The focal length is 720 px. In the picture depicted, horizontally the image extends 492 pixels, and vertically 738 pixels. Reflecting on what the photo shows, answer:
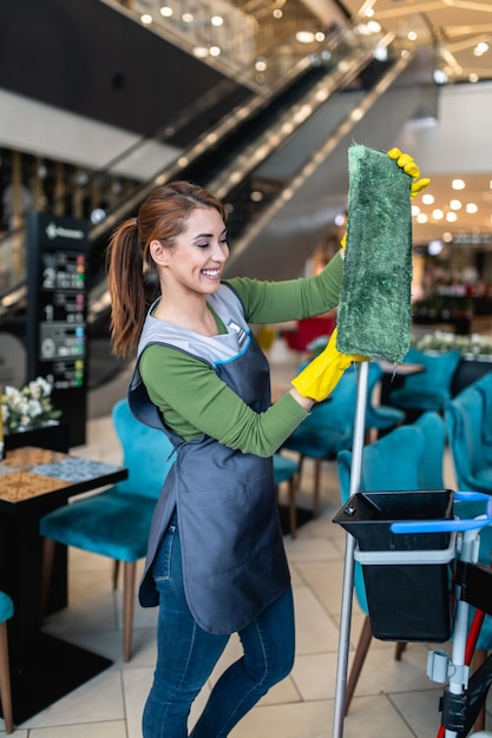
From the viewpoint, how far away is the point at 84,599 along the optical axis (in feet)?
11.0

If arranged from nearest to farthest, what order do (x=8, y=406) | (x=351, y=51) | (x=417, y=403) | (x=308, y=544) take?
1. (x=8, y=406)
2. (x=308, y=544)
3. (x=417, y=403)
4. (x=351, y=51)

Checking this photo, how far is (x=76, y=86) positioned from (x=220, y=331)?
9282mm

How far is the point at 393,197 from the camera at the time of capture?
1470 millimetres

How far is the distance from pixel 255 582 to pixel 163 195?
3.00ft

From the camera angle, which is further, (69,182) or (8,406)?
(69,182)

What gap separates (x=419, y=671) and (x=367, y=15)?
256 cm

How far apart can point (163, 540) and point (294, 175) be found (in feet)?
23.4

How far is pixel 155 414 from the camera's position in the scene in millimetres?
1635

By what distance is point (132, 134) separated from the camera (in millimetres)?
11289

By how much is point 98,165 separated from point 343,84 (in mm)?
3746

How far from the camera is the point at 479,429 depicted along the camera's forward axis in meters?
3.75

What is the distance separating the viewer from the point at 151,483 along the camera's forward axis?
3219 millimetres

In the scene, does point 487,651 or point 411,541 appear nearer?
point 411,541

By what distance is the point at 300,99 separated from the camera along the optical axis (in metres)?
10.7

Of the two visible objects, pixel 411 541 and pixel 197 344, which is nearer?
pixel 411 541

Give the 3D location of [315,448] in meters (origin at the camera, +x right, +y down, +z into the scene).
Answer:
(0.43, 0.49, 4.47)

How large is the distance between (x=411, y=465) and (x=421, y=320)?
1299 cm

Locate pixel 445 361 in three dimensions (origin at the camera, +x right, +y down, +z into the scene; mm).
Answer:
(1891, -73, 6836)

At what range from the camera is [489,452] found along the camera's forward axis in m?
3.89

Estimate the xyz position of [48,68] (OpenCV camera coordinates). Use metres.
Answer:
(-2.55, -3.89, 9.34)

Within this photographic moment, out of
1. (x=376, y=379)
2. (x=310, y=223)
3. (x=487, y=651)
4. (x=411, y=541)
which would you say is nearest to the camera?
(x=411, y=541)

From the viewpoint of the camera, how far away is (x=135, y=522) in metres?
2.88
